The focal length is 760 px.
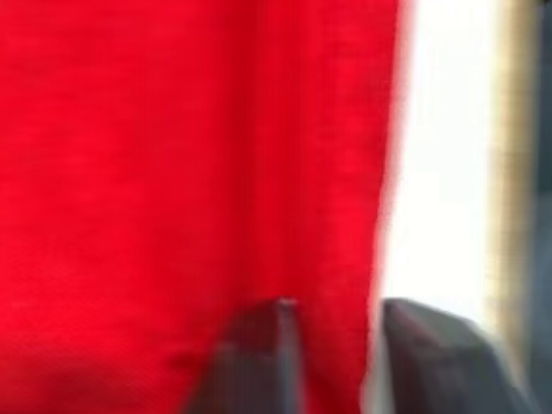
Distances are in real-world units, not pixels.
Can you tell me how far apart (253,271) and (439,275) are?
3.8 cm

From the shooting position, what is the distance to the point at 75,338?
0.292ft

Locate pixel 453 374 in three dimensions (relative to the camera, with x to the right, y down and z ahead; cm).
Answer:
(1.7, 1.6, 7.3)

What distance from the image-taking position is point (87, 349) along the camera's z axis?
88 millimetres

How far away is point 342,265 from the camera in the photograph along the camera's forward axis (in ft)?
0.302

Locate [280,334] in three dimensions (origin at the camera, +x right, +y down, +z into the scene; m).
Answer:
(0.000, 0.014, 0.081)

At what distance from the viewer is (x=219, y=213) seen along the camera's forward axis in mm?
101

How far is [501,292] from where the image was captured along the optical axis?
0.406ft

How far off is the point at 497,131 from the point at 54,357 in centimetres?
8.6

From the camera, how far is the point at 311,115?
0.103 meters

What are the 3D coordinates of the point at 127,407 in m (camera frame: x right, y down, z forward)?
(-0.017, 0.024, 0.087)

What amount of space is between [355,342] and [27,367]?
0.038 metres

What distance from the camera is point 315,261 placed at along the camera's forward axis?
0.093m

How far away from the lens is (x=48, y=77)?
108mm

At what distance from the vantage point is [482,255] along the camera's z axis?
0.125 metres

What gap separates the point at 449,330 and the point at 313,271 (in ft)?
0.060
